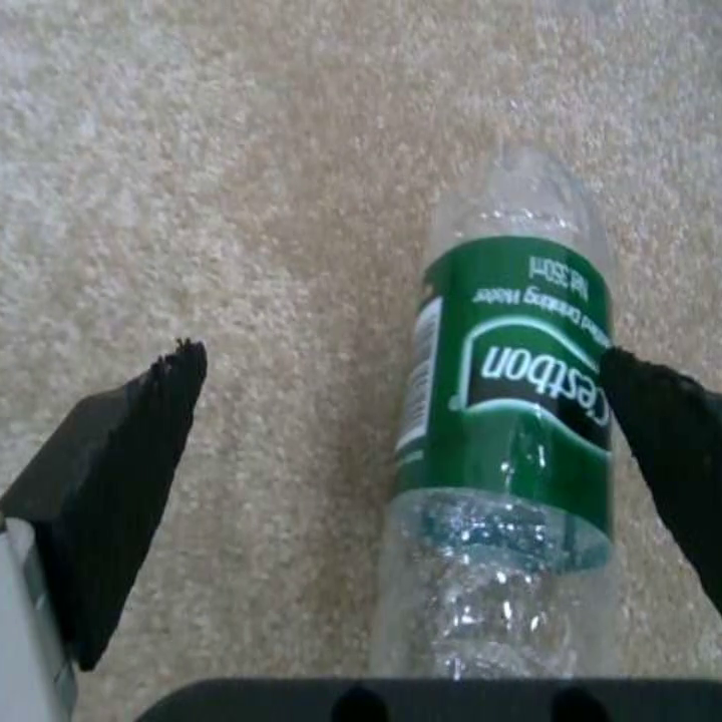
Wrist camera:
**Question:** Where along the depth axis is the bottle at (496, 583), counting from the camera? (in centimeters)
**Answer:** About 10.7 centimeters.

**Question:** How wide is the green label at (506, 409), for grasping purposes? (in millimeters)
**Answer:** About 48 millimeters.

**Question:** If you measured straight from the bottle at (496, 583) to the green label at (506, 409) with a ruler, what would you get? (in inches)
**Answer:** About 1.2 inches.

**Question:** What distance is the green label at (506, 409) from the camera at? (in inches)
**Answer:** About 4.5 inches.

